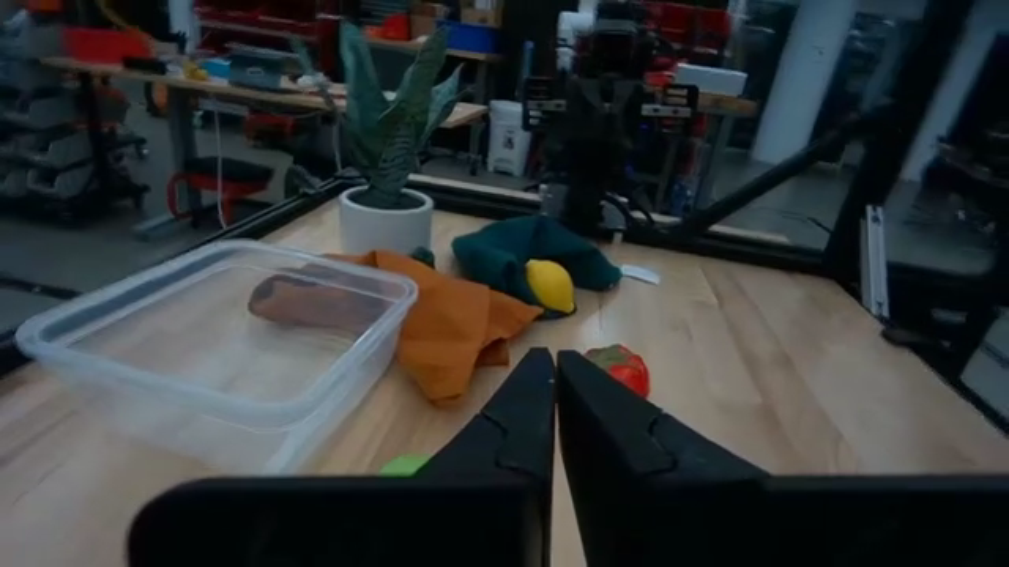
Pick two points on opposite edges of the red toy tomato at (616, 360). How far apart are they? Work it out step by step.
Real size ~ 4.1 cm
Opposite edges: (598, 348), (648, 381)
Size in the image = sqrt((648 - 598)**2 + (381 - 348)**2) = 60 px
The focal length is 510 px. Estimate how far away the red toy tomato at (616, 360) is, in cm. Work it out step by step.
Distance = focal length * real size / size in the image = 510 * 4.1 / 60 = 34.9 cm
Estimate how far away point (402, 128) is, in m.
0.479
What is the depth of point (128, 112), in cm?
356.7
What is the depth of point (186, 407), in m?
0.249
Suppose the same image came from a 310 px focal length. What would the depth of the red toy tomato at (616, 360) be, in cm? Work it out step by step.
Distance = focal length * real size / size in the image = 310 * 4.1 / 60 = 21.2 cm
